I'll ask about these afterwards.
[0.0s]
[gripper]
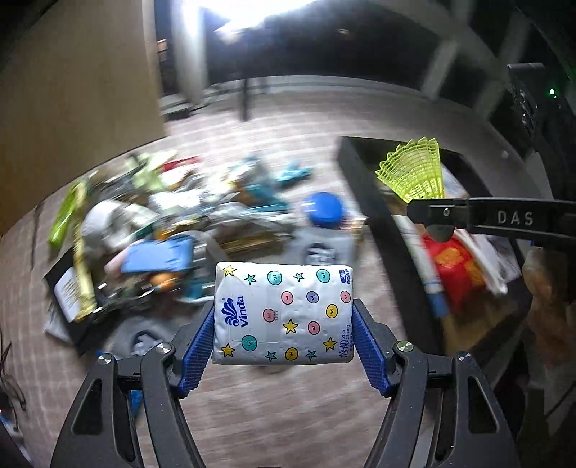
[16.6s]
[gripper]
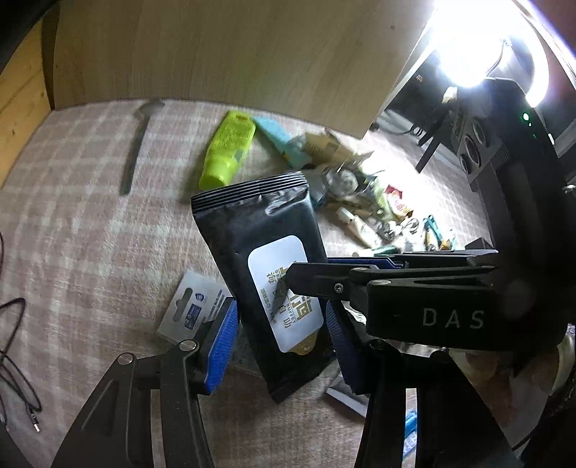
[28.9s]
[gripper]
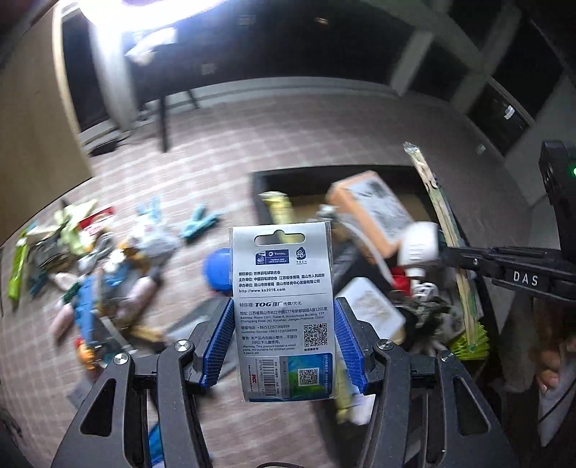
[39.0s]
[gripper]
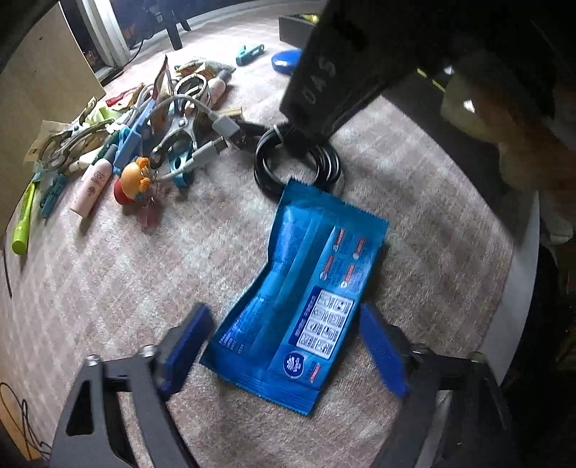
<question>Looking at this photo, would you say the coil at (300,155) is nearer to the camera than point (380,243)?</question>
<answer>no</answer>
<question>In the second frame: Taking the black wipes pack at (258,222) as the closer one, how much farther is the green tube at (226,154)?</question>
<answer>3.0 inches</answer>
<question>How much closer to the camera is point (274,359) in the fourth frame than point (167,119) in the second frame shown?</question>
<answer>4.3 inches</answer>
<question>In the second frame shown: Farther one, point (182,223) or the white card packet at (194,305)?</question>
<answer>point (182,223)</answer>
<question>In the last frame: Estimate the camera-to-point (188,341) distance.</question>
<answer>3.0 inches</answer>
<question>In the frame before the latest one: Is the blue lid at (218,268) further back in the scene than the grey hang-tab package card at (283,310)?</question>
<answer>yes</answer>
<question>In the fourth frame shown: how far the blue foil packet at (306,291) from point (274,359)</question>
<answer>1.5 inches</answer>
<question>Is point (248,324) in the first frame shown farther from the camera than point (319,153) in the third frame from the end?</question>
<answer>no</answer>
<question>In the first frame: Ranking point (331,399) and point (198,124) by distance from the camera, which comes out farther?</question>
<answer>point (198,124)</answer>
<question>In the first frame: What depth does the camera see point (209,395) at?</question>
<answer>6.1 inches</answer>
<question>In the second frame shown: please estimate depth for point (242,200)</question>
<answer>4.4 inches</answer>
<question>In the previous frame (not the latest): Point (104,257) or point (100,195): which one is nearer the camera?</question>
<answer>point (104,257)</answer>
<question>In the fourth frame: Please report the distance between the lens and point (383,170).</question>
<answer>5.6 inches</answer>
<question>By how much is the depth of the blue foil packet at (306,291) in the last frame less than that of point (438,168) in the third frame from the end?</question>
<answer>12.6 inches</answer>
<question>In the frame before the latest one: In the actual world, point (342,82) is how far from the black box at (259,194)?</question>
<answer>20.6 inches</answer>
